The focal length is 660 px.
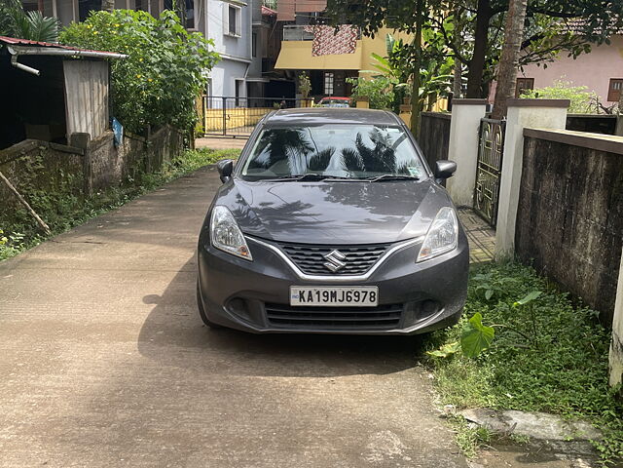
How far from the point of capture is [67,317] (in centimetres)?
536

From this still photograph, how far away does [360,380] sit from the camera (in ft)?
13.9

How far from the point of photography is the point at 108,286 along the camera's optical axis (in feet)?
20.4

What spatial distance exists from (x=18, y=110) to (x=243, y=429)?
11.5 m

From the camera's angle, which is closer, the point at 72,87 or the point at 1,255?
the point at 1,255

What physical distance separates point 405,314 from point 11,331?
298cm

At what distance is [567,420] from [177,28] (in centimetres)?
1295

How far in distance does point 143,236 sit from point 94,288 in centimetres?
226

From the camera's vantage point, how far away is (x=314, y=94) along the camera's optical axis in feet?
121

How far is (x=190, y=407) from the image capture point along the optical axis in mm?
3793

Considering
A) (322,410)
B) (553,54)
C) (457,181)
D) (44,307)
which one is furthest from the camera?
(553,54)

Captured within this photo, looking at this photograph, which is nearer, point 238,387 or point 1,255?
point 238,387

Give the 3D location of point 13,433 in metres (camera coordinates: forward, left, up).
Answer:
(3.49, 1.57, -1.05)

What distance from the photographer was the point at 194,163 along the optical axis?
54.4ft

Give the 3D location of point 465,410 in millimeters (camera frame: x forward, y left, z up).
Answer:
(3791, -882, -1010)

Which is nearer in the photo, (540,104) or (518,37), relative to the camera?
(540,104)

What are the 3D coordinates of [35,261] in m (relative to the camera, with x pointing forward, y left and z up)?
(7.07, 2.94, -0.30)

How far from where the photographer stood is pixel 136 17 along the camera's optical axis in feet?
46.0

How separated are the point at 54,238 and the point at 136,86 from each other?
5942mm

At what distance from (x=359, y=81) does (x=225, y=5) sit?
32.4 ft

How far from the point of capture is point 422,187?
527cm

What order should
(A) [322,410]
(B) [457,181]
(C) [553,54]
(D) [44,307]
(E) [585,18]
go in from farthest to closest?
(C) [553,54] → (E) [585,18] → (B) [457,181] → (D) [44,307] → (A) [322,410]

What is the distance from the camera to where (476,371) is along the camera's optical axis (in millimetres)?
4234
